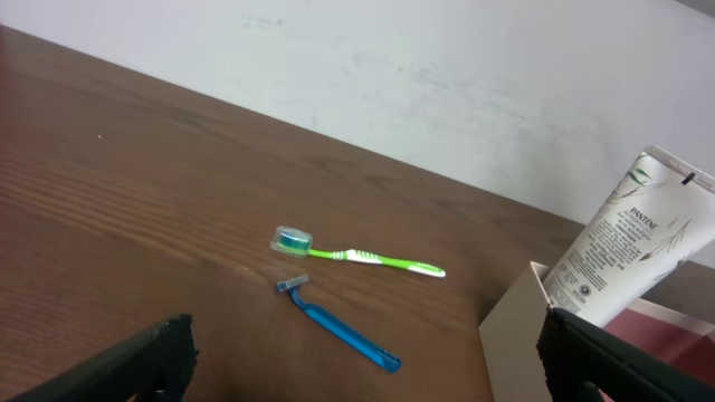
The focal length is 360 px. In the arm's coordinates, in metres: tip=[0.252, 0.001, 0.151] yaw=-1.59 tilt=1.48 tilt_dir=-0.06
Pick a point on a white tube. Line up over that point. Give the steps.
White tube: pixel (651, 225)
Spot straight below the gripper: below the picture
Offset right in the picture ≈ 0.195 m
Offset up in the picture ≈ 0.124 m
Picture right, in the arm's axes = (cos(yaw), sin(yaw)) = (cos(-1.59), sin(-1.59)) = (-0.019, -1.000)
Picture up, in the arm's axes = (-sin(yaw), cos(yaw)) = (1.000, -0.019)
Move = offset right × picture right + offset up × picture up = 0.195 × (-0.019, -1.000) + 0.124 × (1.000, -0.019) = (0.120, -0.197) m
Target = tip + move = (0.252, 0.001) + (0.120, -0.197) = (0.372, -0.196) m
Distance to move = √(0.120² + (-0.197)²) = 0.231 m
Lined up before moving (within 0.02 m)? 0.231 ≥ 0.02, so no
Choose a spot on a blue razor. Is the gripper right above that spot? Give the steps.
Blue razor: pixel (378, 355)
Spot straight below the gripper: below the picture
Offset right in the picture ≈ 0.074 m
Offset up in the picture ≈ 0.112 m
Picture right, in the arm's axes = (cos(yaw), sin(yaw)) = (cos(-1.59), sin(-1.59)) = (-0.019, -1.000)
Picture up, in the arm's axes = (-sin(yaw), cos(yaw)) = (1.000, -0.019)
Move = offset right × picture right + offset up × picture up = 0.074 × (-0.019, -1.000) + 0.112 × (1.000, -0.019) = (0.111, -0.076) m
Target = tip + move = (0.252, 0.001) + (0.111, -0.076) = (0.363, -0.075) m
Distance to move = √(0.111² + (-0.076)²) = 0.135 m
Lined up (within 0.02 m)? 0.135 ≥ 0.02, so no
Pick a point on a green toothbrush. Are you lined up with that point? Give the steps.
Green toothbrush: pixel (292, 241)
Spot straight below the gripper: below the picture
Offset right in the picture ≈ -0.013 m
Offset up in the picture ≈ 0.207 m
Picture right, in the arm's axes = (cos(yaw), sin(yaw)) = (cos(-1.59), sin(-1.59)) = (-0.019, -1.000)
Picture up, in the arm's axes = (-sin(yaw), cos(yaw)) = (1.000, -0.019)
Move = offset right × picture right + offset up × picture up = -0.013 × (-0.019, -1.000) + 0.207 × (1.000, -0.019) = (0.207, 0.009) m
Target = tip + move = (0.252, 0.001) + (0.207, 0.009) = (0.459, 0.010) m
Distance to move = √(0.207² + 0.009²) = 0.207 m
Lined up (within 0.02 m)? 0.207 ≥ 0.02, so no
